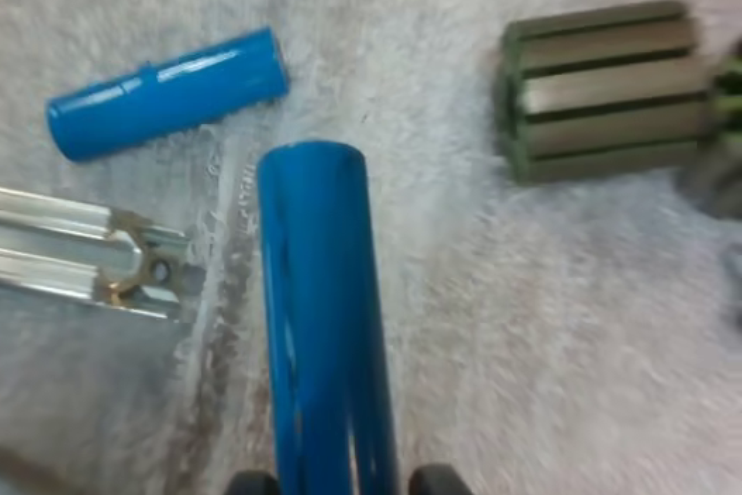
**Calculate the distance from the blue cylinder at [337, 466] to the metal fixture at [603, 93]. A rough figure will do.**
~132 millimeters

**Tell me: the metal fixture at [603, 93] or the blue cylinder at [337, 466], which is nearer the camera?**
the blue cylinder

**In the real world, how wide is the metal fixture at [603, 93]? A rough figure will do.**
~52 millimeters

